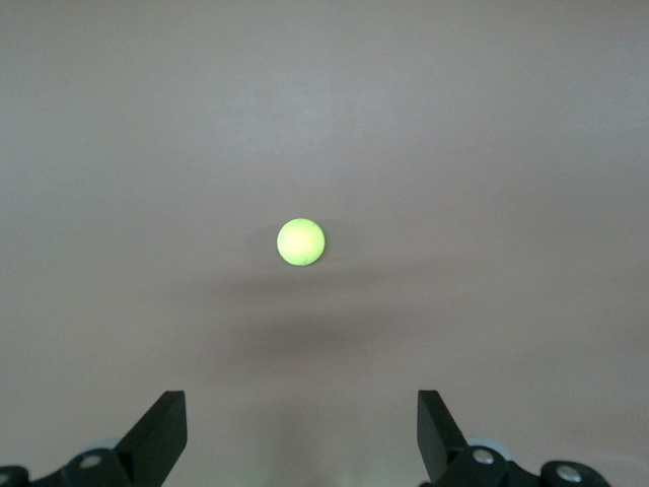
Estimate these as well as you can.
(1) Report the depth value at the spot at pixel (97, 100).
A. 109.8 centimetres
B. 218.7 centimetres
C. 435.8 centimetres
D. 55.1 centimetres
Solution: D
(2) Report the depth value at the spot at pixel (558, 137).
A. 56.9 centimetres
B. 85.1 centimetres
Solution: A
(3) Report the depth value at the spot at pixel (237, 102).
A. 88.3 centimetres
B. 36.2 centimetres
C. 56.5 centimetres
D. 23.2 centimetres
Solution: C
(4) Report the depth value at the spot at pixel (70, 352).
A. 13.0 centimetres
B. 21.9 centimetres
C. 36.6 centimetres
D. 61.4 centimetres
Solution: D
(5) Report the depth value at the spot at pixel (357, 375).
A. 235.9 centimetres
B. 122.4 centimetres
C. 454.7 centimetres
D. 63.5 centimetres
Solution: D
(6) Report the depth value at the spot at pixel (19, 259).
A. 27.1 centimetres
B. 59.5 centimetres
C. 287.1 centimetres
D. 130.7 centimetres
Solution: B
